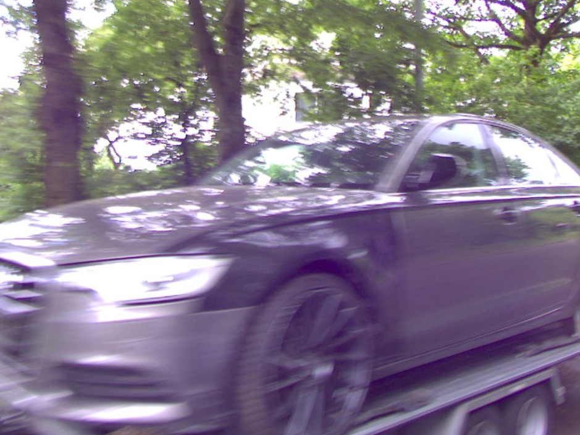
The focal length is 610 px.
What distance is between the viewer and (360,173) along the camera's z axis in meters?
3.06

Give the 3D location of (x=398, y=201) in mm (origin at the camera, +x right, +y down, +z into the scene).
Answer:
(473, -73, 2821)

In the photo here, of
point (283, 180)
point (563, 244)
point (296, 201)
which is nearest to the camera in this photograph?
point (296, 201)

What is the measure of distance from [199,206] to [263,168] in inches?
44.8

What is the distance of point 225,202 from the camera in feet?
7.84

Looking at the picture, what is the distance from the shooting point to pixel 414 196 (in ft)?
9.47

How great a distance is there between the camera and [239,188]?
274cm

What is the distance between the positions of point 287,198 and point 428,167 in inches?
32.3

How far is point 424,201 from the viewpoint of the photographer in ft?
9.63

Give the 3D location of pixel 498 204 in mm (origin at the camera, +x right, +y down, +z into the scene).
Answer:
(1083, -74, 3409)

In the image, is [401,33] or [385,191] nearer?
[385,191]

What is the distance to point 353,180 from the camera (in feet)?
10.1

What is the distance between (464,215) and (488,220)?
0.59ft

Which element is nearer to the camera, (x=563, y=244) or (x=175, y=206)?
(x=175, y=206)

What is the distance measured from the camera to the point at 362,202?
2.56 metres

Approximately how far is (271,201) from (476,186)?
54.1 inches

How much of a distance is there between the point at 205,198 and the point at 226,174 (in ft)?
4.22

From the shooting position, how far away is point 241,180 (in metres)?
3.39

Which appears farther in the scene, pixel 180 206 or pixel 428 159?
pixel 428 159

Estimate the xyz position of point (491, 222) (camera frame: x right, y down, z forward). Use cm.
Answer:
(100, 1, 324)

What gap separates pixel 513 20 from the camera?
1782 cm

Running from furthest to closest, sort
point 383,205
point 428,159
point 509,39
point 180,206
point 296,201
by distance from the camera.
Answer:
point 509,39 → point 428,159 → point 383,205 → point 296,201 → point 180,206

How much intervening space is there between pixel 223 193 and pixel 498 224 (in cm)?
146
